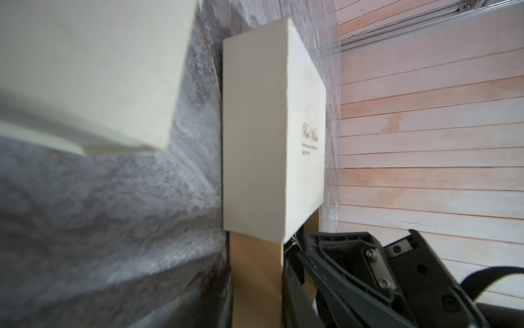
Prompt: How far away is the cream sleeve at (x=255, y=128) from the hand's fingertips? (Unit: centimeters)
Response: 6.8 cm

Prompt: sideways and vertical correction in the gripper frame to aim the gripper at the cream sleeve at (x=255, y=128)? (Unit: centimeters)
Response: left 0.1 cm, up 6.5 cm

